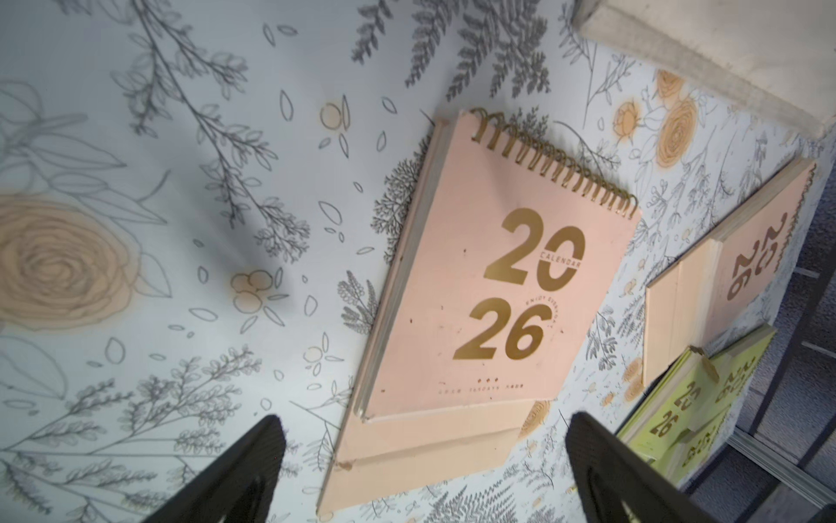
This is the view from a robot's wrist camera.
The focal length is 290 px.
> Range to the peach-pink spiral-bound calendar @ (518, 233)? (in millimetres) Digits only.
145
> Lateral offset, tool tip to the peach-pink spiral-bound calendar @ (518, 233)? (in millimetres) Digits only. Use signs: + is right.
+47
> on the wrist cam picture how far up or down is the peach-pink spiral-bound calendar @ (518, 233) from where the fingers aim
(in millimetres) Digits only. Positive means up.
+33
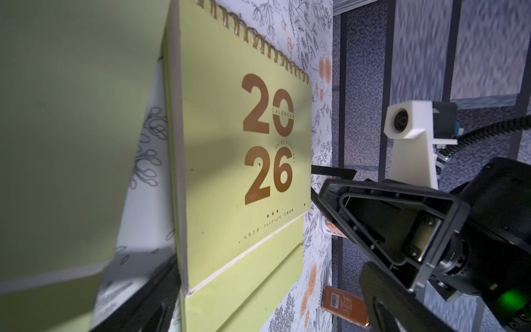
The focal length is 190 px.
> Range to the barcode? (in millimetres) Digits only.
371
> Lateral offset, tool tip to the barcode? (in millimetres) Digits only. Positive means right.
+132
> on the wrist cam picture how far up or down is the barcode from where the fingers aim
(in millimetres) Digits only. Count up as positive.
-311
